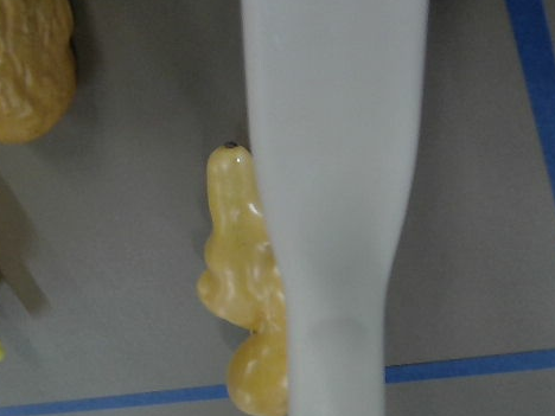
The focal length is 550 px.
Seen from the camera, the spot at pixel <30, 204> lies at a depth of 0.275 meters.
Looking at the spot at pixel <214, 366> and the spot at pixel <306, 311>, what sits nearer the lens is the spot at pixel <306, 311>.
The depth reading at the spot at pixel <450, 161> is 0.200 meters.
